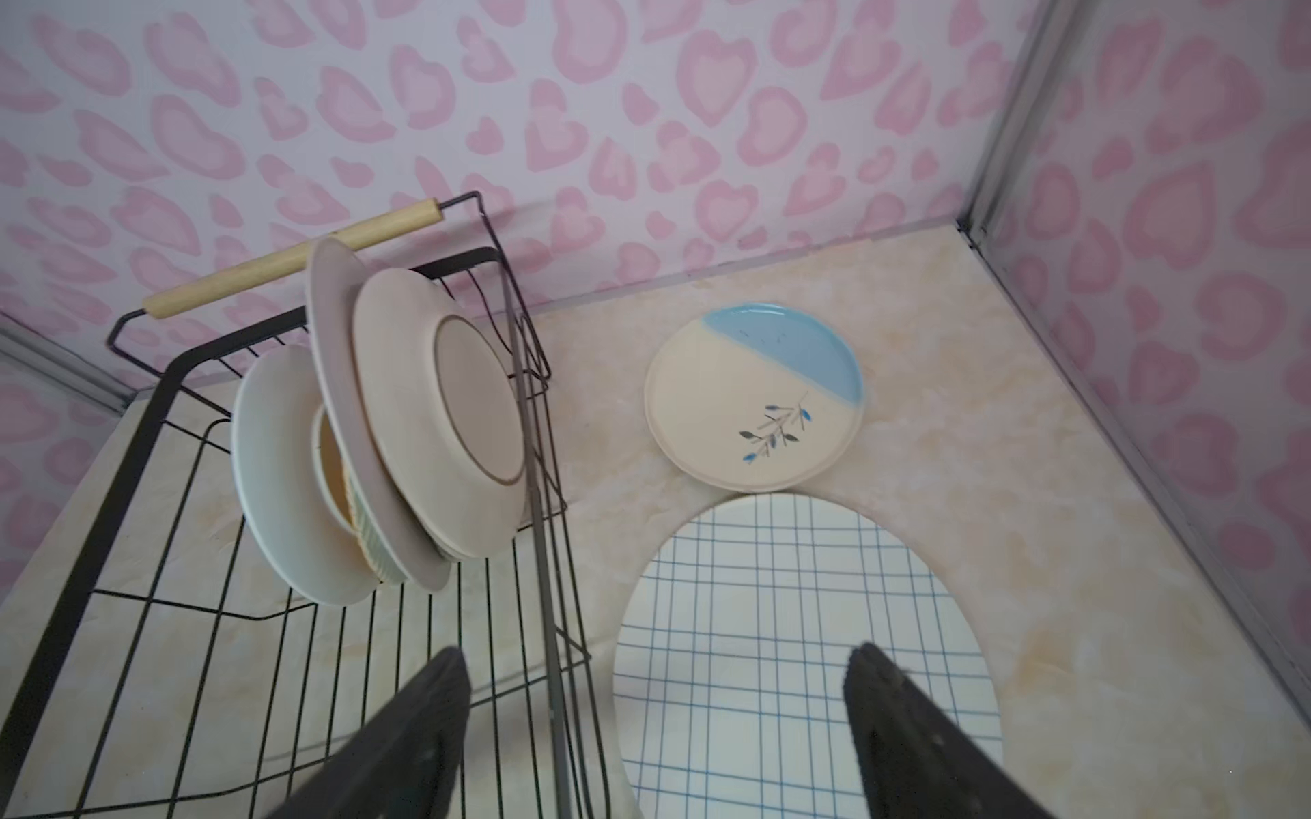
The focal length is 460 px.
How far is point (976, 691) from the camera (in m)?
0.302
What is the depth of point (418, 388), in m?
0.285
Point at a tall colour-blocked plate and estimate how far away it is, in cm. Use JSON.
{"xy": [753, 379], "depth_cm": 45.9}
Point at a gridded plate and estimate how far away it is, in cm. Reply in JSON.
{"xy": [780, 581], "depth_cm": 36.1}
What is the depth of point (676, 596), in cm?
37.1
